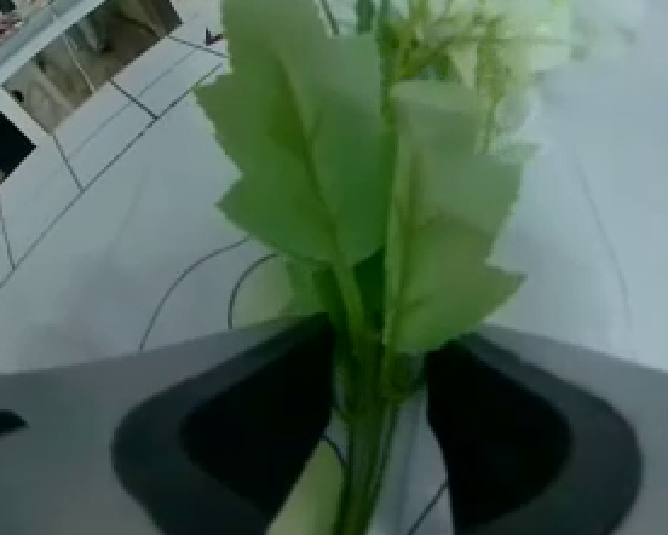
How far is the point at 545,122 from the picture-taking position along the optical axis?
134 mm

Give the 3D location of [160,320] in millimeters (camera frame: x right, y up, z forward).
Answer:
(-74, -26, 159)

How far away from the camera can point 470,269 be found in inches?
3.37

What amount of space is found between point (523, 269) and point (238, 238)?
0.383ft

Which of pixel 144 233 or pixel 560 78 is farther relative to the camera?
pixel 144 233

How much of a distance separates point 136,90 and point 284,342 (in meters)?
0.262

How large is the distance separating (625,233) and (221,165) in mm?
187

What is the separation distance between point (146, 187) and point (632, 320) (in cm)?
23.2

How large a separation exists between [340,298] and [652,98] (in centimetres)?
16.6

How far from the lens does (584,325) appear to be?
10.6 cm

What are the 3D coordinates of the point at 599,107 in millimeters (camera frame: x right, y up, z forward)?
(121, 64, 127)

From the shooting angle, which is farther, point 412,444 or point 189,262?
point 189,262

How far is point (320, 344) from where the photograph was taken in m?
0.108

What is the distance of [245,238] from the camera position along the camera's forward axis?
0.162 m

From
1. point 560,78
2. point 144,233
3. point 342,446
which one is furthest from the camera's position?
point 144,233

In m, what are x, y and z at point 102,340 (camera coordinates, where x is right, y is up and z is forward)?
(-0.105, -0.039, 0.165)

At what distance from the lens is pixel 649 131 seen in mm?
115

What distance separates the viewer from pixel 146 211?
0.622ft

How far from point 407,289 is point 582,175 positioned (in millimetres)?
93

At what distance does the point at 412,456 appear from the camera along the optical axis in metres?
0.126

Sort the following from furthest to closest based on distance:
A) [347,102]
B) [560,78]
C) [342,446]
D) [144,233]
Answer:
[144,233] > [560,78] > [342,446] > [347,102]

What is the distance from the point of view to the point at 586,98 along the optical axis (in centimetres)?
13.1

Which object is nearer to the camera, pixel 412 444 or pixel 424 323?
pixel 424 323
